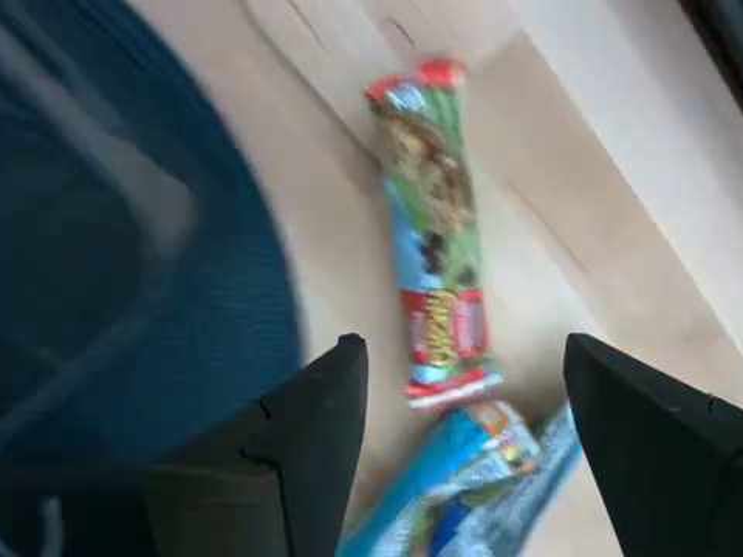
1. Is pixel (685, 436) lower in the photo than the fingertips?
yes
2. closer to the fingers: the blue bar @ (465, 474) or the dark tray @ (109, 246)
blue bar
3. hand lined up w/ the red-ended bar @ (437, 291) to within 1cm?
no
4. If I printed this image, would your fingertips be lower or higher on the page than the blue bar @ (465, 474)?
higher
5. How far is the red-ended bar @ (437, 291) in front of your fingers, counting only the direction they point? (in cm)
8.5
